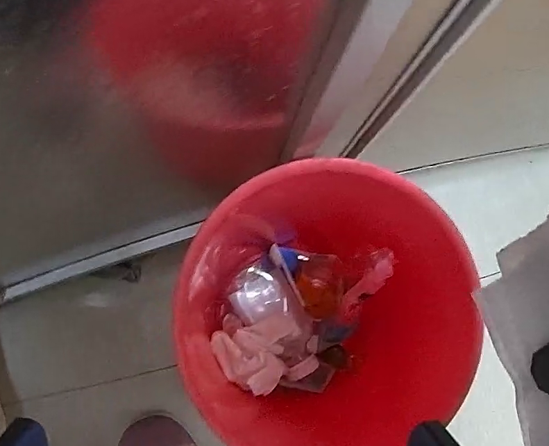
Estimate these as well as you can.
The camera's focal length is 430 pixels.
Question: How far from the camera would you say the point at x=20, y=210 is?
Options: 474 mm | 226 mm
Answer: 226 mm

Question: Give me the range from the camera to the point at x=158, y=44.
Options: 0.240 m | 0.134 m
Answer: 0.134 m

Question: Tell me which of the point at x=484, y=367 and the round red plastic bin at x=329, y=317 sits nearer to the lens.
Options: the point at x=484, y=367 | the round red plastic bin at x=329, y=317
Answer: the round red plastic bin at x=329, y=317

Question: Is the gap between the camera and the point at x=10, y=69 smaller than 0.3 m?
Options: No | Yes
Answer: Yes

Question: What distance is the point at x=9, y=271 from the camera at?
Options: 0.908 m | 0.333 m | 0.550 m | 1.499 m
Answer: 0.333 m

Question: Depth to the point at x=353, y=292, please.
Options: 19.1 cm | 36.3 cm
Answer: 36.3 cm

